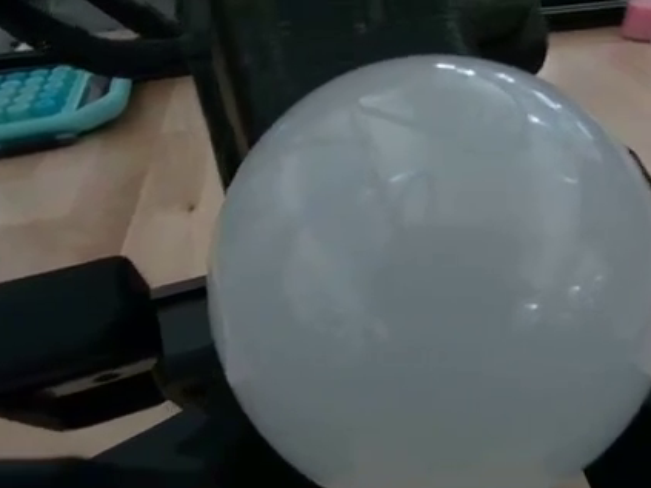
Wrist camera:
<question>In this image, how far are the gripper's fingertips from the bulb, in inches?</question>
<answer>2.1 inches</answer>
